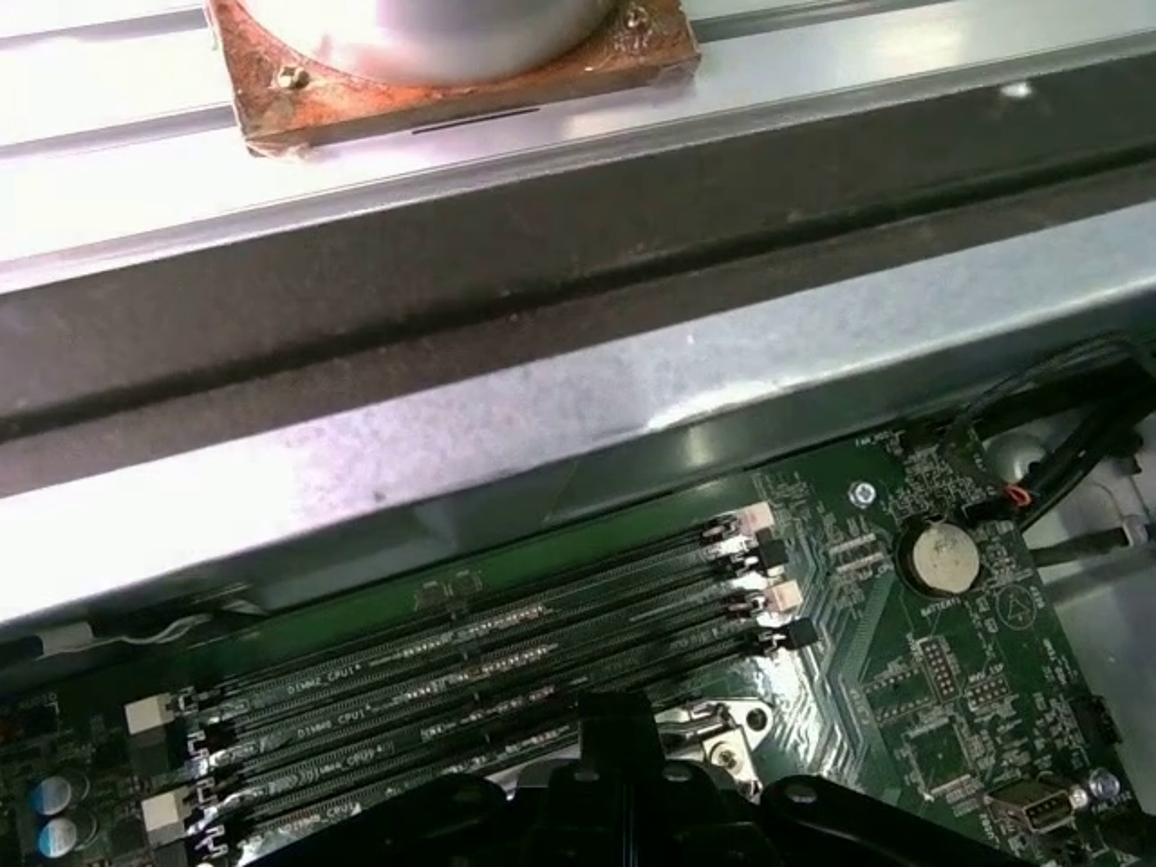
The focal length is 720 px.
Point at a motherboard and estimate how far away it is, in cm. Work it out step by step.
Location: (840, 586)
Edges: (150, 649), (1069, 647)
Size in pixels = √((1069 − 150)² + (649 − 647)²) = 919 px
Real size ≈ 24.6 cm
Depth = focal length × real size / size in pixels = 720 × 24.6 / 919 = 19.3 cm
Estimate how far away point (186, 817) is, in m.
0.152
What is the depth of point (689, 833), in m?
0.094
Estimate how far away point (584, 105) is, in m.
0.251
